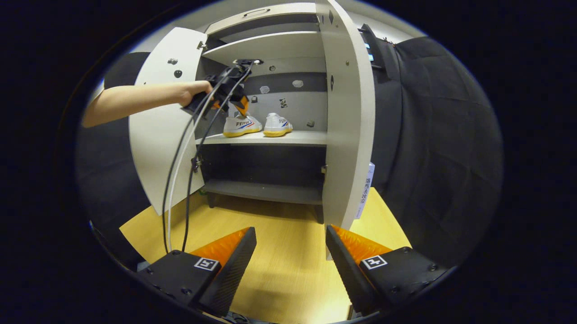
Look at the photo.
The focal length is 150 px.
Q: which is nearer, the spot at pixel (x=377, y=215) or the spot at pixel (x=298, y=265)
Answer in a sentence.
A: The spot at pixel (x=298, y=265) is closer to the camera.
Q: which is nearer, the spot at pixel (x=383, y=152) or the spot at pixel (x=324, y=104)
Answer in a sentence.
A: The spot at pixel (x=324, y=104) is closer to the camera.
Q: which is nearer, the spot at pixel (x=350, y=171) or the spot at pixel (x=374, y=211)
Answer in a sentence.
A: The spot at pixel (x=350, y=171) is closer to the camera.
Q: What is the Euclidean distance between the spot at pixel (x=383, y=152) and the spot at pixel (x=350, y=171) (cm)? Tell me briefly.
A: Looks like 84.7 centimeters.
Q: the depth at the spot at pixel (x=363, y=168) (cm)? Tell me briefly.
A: 12.6 centimeters from the camera.
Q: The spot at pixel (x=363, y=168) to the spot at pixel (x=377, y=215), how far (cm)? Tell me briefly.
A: Somewhere around 50.0 centimeters.
